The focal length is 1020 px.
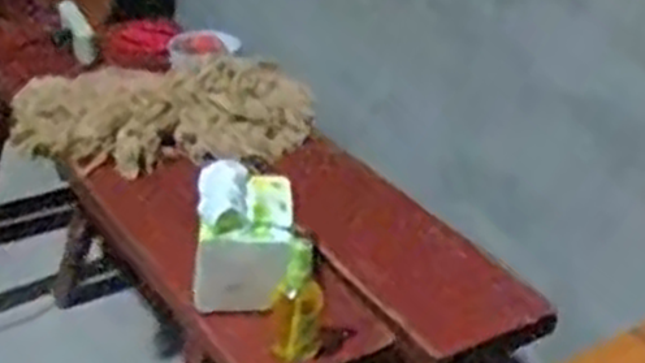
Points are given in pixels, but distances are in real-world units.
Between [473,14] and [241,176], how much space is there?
19.83 inches

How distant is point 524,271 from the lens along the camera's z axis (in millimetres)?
1362

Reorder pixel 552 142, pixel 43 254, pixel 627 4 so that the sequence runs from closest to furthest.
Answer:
1. pixel 627 4
2. pixel 552 142
3. pixel 43 254

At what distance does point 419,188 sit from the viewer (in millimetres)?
1579

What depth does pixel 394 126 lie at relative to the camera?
1616 millimetres

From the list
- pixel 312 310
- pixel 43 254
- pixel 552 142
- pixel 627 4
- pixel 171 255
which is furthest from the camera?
pixel 43 254

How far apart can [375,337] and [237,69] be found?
20.61 inches

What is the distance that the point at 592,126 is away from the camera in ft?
4.059

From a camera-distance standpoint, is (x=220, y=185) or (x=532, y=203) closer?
(x=220, y=185)

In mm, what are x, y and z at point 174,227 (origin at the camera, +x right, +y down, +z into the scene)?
(-199, 61, 1406)

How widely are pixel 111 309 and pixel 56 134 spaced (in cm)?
64.4

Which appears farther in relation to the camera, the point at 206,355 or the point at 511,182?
the point at 511,182

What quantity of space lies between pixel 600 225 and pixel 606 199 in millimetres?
35

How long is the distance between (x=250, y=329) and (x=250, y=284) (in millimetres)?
46

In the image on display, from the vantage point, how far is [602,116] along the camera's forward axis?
3.992ft

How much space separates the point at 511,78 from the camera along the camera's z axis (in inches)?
54.04

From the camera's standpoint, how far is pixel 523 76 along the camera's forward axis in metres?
1.346

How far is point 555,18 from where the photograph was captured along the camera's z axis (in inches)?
49.66

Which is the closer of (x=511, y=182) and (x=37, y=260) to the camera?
(x=511, y=182)

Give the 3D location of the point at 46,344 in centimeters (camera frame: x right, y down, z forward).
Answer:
(-50.5, 29.8, 192.5)

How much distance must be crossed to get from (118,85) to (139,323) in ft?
2.411

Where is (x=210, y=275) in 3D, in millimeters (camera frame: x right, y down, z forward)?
(-112, 94, 1036)

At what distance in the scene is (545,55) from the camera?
1.292 metres
